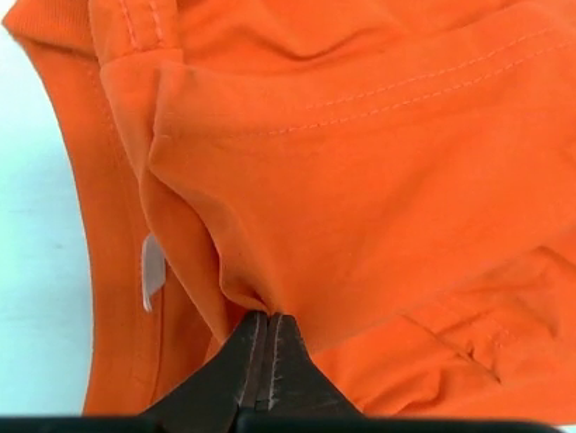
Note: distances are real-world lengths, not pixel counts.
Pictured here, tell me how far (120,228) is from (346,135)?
9.2 centimetres

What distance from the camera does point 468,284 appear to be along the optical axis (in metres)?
0.239

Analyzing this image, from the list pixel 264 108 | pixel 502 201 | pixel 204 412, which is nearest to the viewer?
pixel 204 412

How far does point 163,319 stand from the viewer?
22.1cm

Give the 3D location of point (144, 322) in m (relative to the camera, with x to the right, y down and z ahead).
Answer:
(-0.058, 0.043, 0.221)

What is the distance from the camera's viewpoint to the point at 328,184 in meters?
0.198

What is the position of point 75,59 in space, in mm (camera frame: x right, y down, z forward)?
(-73, -53, 193)

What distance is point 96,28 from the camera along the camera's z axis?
0.586 ft

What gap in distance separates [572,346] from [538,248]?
5.2cm

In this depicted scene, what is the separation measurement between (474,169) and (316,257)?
0.070m

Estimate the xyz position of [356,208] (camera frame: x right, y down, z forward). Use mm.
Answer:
(25, -3, 202)

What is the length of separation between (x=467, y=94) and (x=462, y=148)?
19mm

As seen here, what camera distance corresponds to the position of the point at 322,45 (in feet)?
0.643

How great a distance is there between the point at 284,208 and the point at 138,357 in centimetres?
9.2

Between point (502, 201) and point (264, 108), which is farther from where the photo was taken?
point (502, 201)

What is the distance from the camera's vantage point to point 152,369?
0.735 feet

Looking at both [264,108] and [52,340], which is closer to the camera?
[264,108]

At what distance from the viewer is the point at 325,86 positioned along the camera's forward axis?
198mm

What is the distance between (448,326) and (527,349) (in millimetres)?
37

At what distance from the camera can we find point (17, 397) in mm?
233

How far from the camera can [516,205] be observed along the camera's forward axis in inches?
8.53

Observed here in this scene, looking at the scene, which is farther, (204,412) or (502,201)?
(502,201)

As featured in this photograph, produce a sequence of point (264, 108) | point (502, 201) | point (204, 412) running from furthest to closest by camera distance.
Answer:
point (502, 201)
point (264, 108)
point (204, 412)
